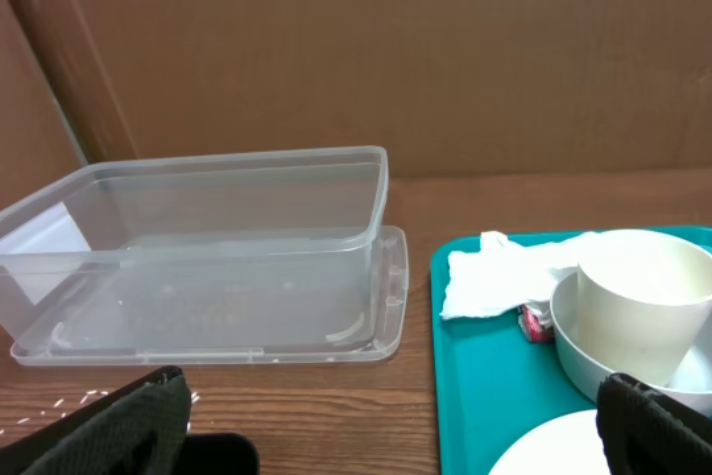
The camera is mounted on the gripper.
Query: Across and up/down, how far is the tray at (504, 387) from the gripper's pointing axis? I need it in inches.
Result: right: 2.9 in, down: 5.7 in
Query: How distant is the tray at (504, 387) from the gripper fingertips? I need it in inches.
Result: about 8.6 in
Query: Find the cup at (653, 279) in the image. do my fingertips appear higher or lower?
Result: lower
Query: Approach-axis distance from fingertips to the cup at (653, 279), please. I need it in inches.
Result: about 6.1 in
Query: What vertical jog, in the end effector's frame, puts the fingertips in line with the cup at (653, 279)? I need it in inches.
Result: down: 2.6 in
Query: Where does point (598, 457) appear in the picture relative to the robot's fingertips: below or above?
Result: below
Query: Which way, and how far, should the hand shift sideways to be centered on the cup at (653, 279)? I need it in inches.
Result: right: 6.3 in
